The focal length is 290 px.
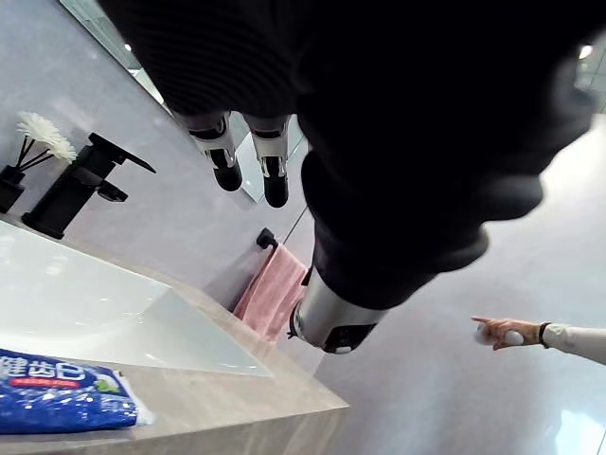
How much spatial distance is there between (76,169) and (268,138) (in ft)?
1.50

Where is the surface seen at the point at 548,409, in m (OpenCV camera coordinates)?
(0.967, 0.705, 1.150)

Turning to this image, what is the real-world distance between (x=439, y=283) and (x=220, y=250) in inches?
47.58

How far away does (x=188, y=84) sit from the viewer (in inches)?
3.07

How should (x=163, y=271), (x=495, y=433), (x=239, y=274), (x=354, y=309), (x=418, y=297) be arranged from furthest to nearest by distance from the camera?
(x=418, y=297), (x=495, y=433), (x=239, y=274), (x=163, y=271), (x=354, y=309)

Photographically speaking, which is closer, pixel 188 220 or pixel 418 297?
pixel 188 220

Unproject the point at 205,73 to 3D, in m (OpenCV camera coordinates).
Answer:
(-0.027, -0.041, 0.073)

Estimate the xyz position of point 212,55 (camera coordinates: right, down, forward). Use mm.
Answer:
(-23, -42, 66)

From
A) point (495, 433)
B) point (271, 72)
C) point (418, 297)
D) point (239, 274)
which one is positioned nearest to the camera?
point (271, 72)

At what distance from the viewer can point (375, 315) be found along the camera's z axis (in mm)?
103

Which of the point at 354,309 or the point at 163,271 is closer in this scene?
the point at 354,309

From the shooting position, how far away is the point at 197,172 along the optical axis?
2.245 ft

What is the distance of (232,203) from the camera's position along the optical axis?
0.79 m

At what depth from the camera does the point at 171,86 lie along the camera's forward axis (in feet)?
0.26

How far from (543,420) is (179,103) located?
64.54 inches

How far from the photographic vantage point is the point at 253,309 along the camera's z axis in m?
0.95

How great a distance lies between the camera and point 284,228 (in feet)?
3.26

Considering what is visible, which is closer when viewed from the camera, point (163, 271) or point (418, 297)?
point (163, 271)

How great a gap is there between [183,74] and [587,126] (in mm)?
97

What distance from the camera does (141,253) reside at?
0.64 metres

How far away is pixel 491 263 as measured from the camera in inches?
57.77

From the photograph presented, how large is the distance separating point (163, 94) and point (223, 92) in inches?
0.87

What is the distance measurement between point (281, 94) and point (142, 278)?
1.747 ft
